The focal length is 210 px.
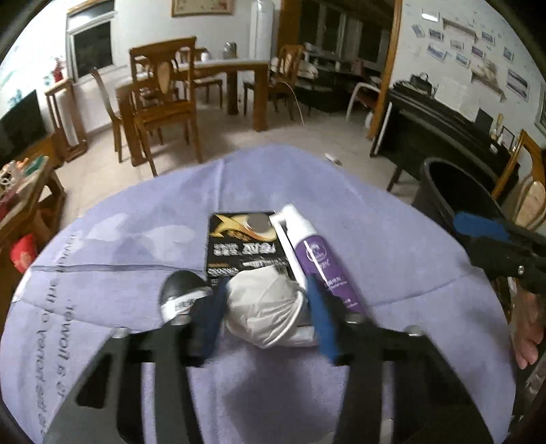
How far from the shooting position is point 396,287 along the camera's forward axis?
15.0 cm

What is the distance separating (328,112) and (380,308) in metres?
3.50

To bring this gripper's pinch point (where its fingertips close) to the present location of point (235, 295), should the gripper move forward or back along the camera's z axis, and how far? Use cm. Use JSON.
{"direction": "back", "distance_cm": 2.6}

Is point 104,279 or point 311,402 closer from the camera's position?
point 311,402

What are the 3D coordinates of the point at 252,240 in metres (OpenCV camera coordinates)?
(-0.013, 0.008, 0.161)

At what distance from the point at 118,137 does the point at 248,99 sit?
180.6 cm

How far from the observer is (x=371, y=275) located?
159 mm

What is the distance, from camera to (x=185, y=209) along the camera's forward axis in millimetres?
201

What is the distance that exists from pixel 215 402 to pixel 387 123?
2379mm

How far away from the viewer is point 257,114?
6.698 feet

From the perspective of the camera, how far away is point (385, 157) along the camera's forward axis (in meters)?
2.04

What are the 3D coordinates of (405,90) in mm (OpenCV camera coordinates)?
(1252, -1272, 1313)

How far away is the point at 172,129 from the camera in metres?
2.13

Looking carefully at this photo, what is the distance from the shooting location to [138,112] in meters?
1.13

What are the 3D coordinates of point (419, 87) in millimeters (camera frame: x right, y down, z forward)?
(1347, -1268, 1205)

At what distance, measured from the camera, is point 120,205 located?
199 millimetres

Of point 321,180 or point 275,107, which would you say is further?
point 275,107

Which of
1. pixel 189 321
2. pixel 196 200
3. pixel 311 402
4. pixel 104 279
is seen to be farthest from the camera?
pixel 196 200

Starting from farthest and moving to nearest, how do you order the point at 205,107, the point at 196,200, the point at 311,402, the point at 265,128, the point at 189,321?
the point at 205,107
the point at 265,128
the point at 196,200
the point at 311,402
the point at 189,321

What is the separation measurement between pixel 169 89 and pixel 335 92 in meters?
2.58

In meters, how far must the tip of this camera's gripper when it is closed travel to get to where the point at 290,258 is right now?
0.03

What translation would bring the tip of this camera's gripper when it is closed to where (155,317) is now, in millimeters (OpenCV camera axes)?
(-85, 31, 2)

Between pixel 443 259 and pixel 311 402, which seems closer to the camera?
pixel 311 402

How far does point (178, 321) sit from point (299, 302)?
0.06 metres

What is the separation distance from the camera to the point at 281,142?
2.02 metres

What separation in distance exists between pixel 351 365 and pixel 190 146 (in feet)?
7.10

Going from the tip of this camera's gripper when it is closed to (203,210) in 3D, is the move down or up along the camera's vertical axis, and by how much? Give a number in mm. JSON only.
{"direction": "up", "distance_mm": 53}
